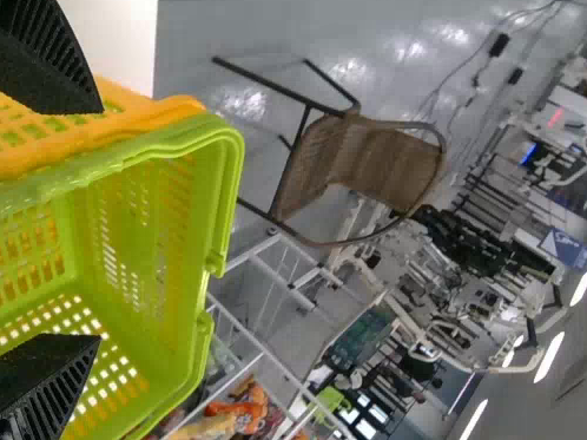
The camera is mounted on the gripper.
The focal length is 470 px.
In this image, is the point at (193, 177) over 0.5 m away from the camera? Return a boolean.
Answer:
false
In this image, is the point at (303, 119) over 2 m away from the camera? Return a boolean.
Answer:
false
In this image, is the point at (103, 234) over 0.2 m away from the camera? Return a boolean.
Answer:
true
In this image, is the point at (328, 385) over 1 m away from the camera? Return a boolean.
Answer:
true
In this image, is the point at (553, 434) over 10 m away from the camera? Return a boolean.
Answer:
false
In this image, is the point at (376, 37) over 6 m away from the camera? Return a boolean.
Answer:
false
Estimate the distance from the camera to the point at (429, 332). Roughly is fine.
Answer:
4.2 m
